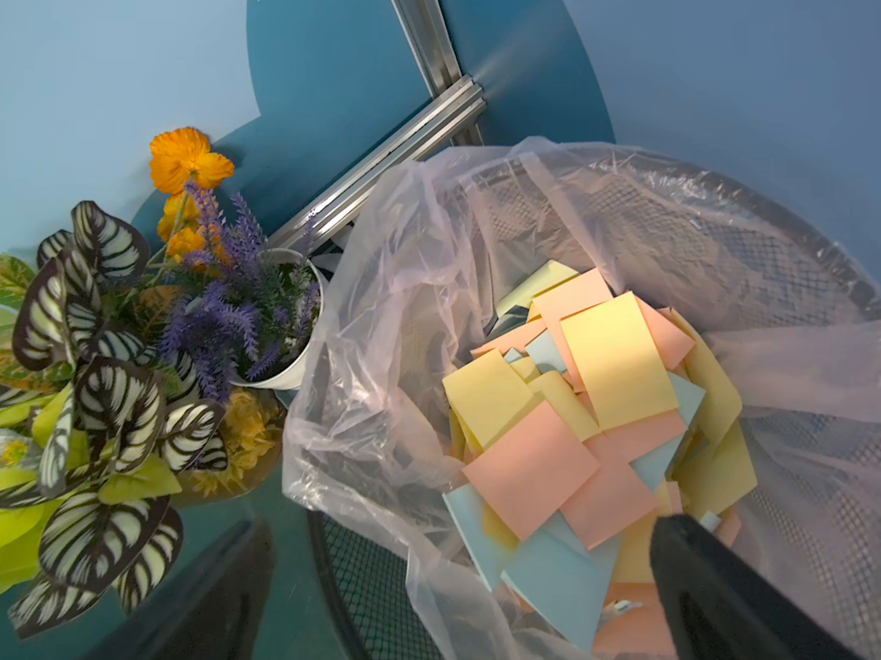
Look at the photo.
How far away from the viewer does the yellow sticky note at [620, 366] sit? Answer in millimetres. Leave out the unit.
245
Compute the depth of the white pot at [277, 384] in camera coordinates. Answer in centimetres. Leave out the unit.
39.7
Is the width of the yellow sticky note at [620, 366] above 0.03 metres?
yes
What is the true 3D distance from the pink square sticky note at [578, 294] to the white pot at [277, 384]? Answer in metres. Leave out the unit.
0.291
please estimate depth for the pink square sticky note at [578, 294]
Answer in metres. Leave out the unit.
0.254
